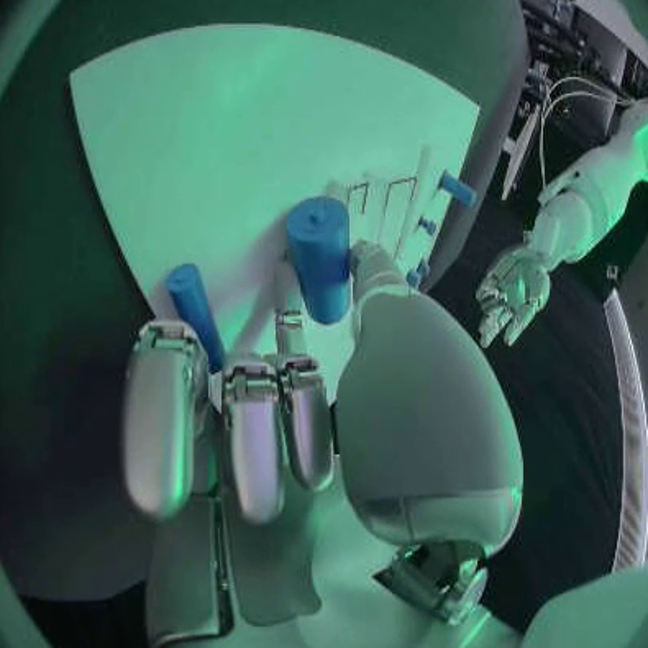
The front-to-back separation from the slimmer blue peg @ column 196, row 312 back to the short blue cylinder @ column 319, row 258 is 25 millimeters.
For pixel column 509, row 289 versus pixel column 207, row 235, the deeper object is pixel column 509, row 289.
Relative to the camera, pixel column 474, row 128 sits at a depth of 235 millimeters.
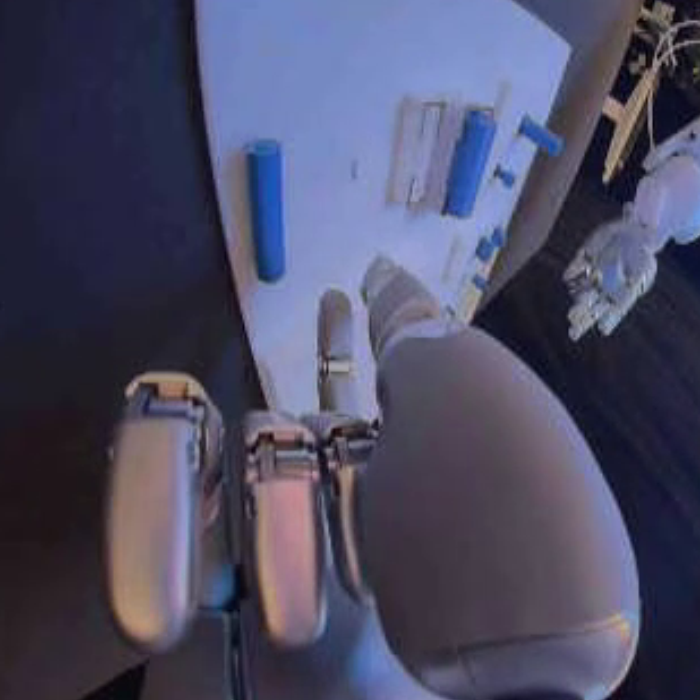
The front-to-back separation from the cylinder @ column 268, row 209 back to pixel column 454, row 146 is 71 millimeters.
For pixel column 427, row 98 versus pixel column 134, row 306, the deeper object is pixel column 427, row 98.
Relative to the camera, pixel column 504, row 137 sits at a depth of 238 millimeters.
